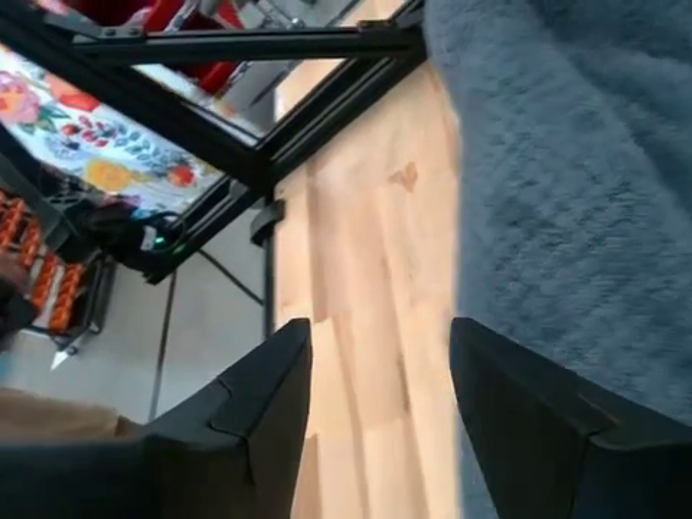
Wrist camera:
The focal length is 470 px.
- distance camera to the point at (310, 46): 409 mm.
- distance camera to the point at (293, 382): 80 mm.
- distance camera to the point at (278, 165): 523 mm.
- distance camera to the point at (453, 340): 104 mm.
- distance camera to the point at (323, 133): 489 mm.
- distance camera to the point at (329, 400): 357 mm.
